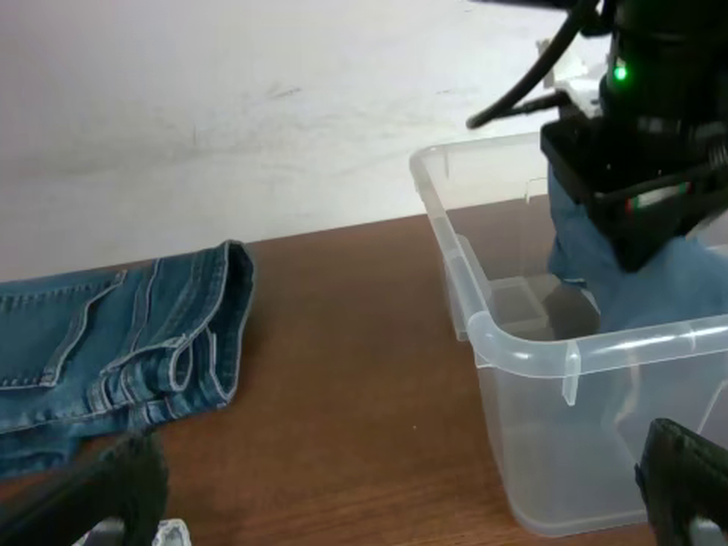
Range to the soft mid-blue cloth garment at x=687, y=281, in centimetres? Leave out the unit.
23.2
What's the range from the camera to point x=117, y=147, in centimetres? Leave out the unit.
58.1
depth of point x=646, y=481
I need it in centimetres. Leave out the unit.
8.9
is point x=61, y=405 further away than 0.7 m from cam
No
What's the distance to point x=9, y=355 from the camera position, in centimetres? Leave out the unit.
40.9
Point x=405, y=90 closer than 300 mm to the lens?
No
